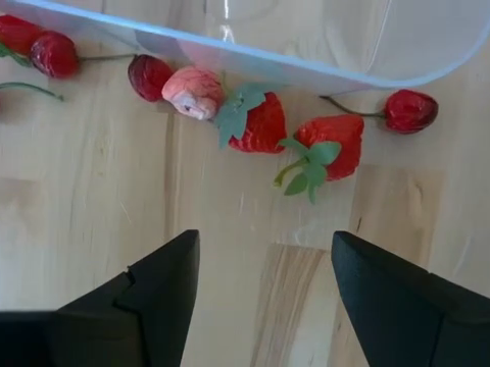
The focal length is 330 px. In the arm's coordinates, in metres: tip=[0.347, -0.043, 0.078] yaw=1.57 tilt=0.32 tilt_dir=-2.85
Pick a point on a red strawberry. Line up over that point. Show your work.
Red strawberry: pixel (264, 134)
Where the gripper would land: (268, 215)
Gap right in the image: about -0.001 m
Gap up in the image: about 0.041 m
Image right, in the arm's axes = (cos(yaw), sin(yaw)) = (cos(1.57), sin(1.57)) = (0.001, 1.000)
Image up, in the arm's axes = (-sin(yaw), cos(yaw)) = (-1.000, 0.001)
Move = gap right * image right + gap up * image up = -0.001 * (0.001, 1.000) + 0.041 * (-1.000, 0.001) = (-0.041, -0.001) m
New position = tip + move = (0.347, -0.043) + (-0.041, -0.001) = (0.306, -0.044) m
Length of the move = sqrt((-0.041)^2 + (-0.001)^2) = 0.041 m
Lined up before moving (within 0.02 m)? 0.041 >= 0.02, so no
